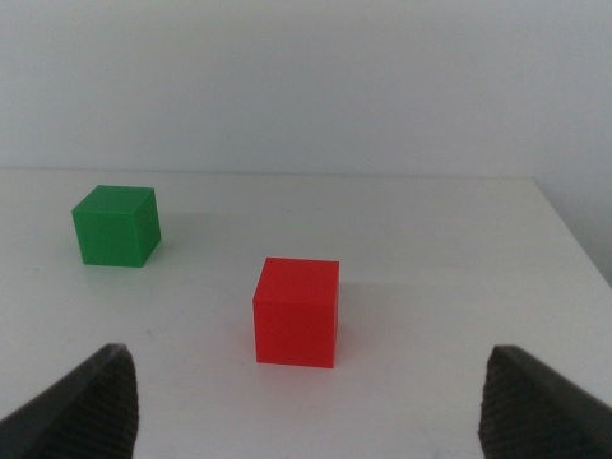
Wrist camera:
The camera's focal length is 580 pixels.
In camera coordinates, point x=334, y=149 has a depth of 64.4 centimeters.
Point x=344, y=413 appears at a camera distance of 34.0 centimeters.
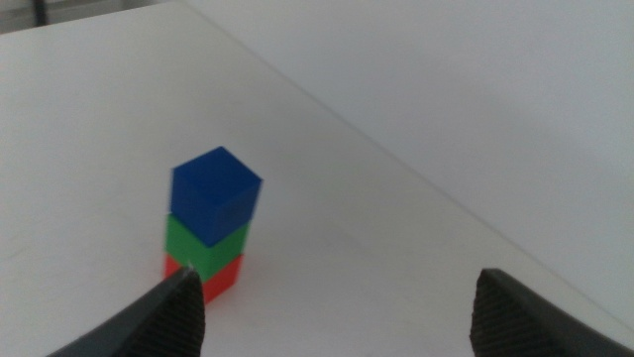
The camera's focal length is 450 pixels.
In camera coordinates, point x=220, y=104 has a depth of 63.8 centimeters.
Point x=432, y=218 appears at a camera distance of 61.2 centimeters.
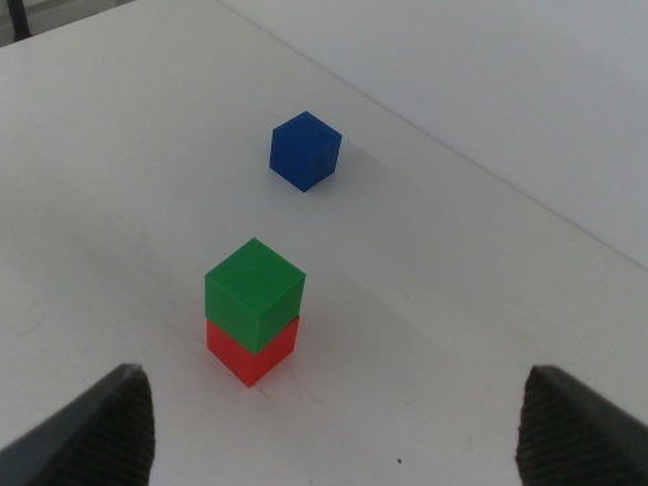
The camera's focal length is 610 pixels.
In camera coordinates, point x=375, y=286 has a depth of 56.1 centimeters.
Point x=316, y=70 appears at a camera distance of 75.5 centimeters.
